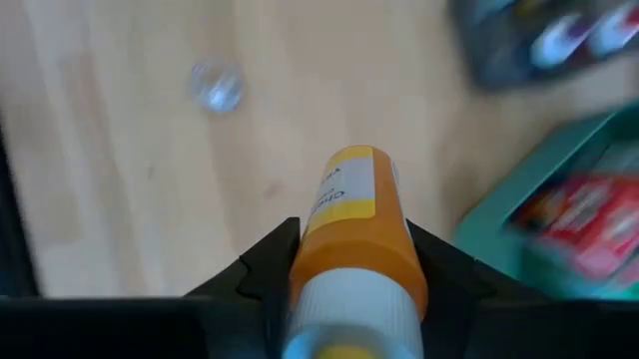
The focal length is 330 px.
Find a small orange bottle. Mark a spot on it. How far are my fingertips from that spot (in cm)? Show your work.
Where the fingertips would meet: at (348, 233), depth ~ 10.9 cm
Small orange bottle: at (357, 280), depth ~ 6.7 cm
Forward = object depth - fingertip depth = 6.7 - 10.9 = -4.2 cm
Right of the fingertips ~ -0.2 cm
Down from the fingertips ~ 0.3 cm
Total distance = sqrt(forward**2 + right**2 + down**2) = sqrt((-4.2)**2 + (-0.2)**2 + 0.3**2) = 4.2 cm
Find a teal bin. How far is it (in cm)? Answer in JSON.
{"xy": [489, 238], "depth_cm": 29.2}
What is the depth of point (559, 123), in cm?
38.1
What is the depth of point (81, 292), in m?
0.33
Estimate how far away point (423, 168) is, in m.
0.36
